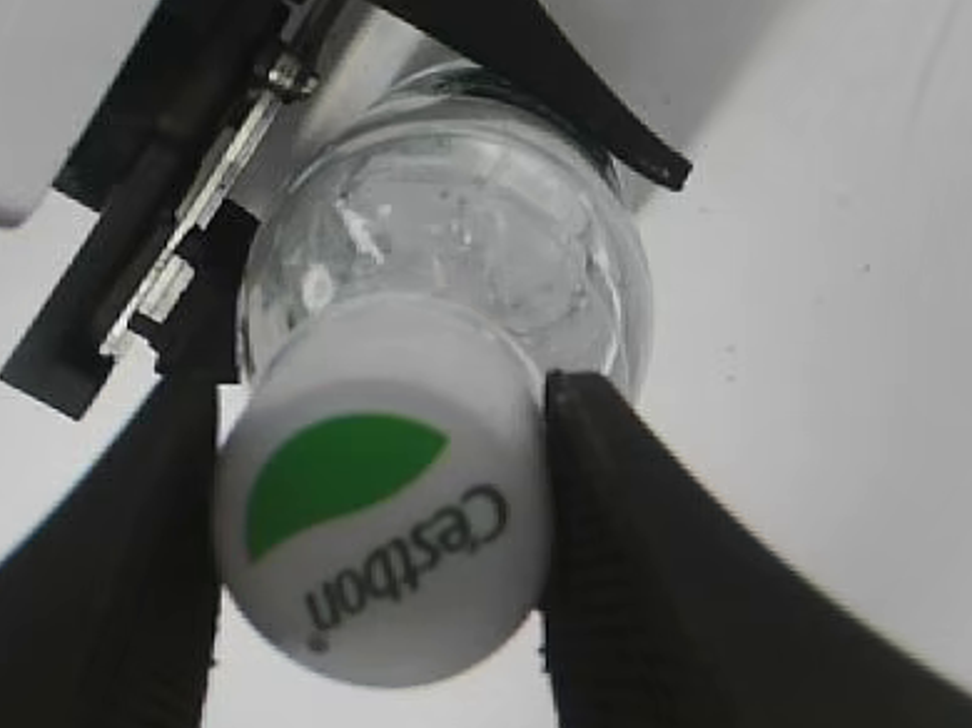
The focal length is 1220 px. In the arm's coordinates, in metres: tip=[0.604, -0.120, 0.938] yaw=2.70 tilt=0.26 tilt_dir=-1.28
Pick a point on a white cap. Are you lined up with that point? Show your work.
White cap: at (380, 522)
Spot straight below the gripper: (385, 474)
Offset right in the image: about 0.002 m
Offset up in the image: about 0.003 m
Image right, in the arm's axes = (cos(yaw), sin(yaw)) = (cos(2.70), sin(2.70)) = (-0.904, 0.427)
Image up, in the arm's axes = (-sin(yaw), cos(yaw)) = (-0.427, -0.904)
Move = offset right * image right + offset up * image up = 0.002 * (-0.904, 0.427) + 0.003 * (-0.427, -0.904) = (-0.003, -0.002) m
New position = tip + move = (0.604, -0.120) + (-0.003, -0.002) = (0.601, -0.122) m
Length of the move = sqrt((-0.003)^2 + (-0.002)^2) = 0.004 m
Lined up (within 0.02 m)? 0.004 < 0.02, so yes
